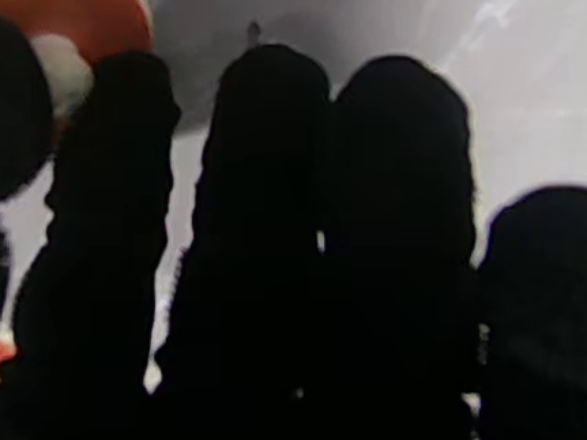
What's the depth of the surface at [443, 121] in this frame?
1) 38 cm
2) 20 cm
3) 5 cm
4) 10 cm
4
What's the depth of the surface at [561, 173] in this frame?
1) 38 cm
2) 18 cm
2
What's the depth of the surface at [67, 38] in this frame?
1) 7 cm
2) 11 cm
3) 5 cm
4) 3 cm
2
